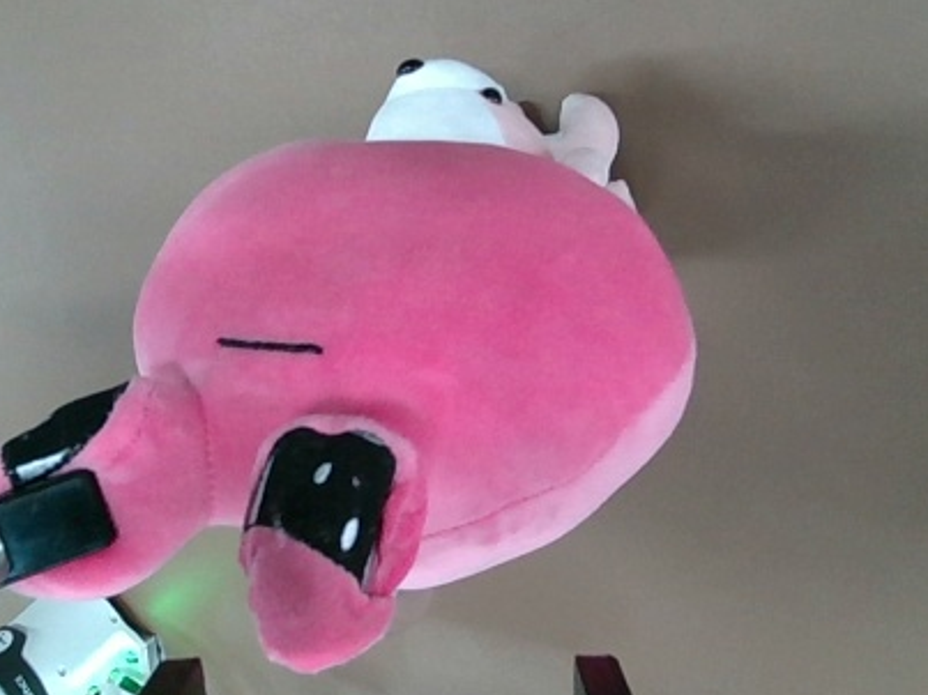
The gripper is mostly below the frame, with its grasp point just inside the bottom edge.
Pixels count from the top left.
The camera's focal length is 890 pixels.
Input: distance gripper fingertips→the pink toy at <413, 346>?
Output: The pink toy at <413, 346> is located 4in from the end effector's fingertips.
